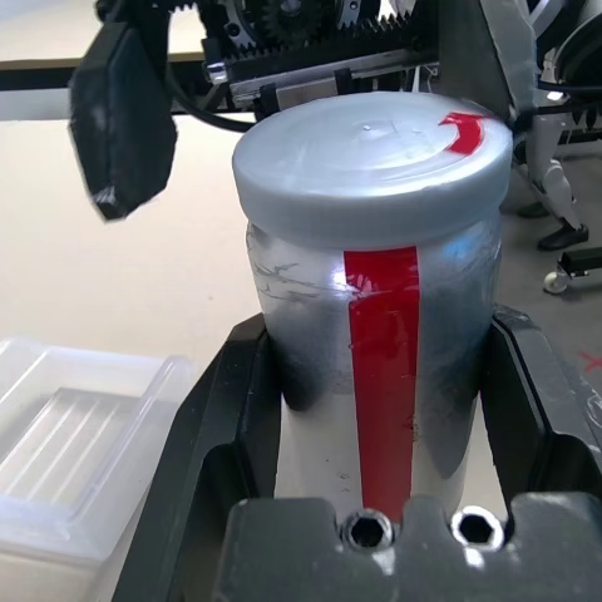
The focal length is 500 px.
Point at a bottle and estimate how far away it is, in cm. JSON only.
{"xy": [374, 315], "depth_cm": 8.5}
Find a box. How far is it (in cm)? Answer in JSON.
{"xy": [53, 439], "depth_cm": 26.0}
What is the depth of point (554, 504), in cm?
6.6
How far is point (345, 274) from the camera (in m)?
0.081
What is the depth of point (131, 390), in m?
0.287
